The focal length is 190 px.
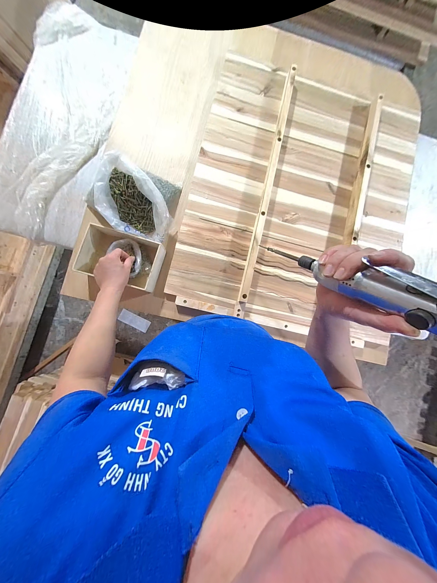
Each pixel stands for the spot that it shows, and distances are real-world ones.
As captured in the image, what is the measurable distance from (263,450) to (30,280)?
145.3cm

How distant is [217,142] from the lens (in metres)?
0.604

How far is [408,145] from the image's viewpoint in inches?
26.07

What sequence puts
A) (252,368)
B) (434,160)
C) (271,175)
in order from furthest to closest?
(434,160), (271,175), (252,368)

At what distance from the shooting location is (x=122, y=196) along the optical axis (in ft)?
1.764

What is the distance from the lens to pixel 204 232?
57.6 cm

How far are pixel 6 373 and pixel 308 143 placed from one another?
1.744m

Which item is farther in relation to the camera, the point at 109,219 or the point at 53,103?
the point at 53,103

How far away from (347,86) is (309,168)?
382 millimetres

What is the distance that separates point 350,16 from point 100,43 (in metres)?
0.884

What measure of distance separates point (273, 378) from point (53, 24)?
4.181 feet

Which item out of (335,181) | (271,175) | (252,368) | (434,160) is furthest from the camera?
(434,160)

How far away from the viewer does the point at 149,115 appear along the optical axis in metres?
0.602

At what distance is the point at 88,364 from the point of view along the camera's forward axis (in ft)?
1.137

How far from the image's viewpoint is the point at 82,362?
0.341 metres

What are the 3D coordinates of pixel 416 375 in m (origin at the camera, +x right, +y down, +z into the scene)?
(1.455, 0.617, 1.412)

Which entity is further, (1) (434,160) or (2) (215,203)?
(1) (434,160)

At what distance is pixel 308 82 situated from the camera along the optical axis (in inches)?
24.86

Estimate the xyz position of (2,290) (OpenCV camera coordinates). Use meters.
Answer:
(-1.135, -0.005, 1.007)

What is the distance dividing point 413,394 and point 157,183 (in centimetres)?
210.7

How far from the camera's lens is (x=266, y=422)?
7.29 inches

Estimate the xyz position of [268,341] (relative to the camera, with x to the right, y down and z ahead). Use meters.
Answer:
(0.076, 0.076, 0.292)

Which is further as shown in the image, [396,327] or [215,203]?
[215,203]
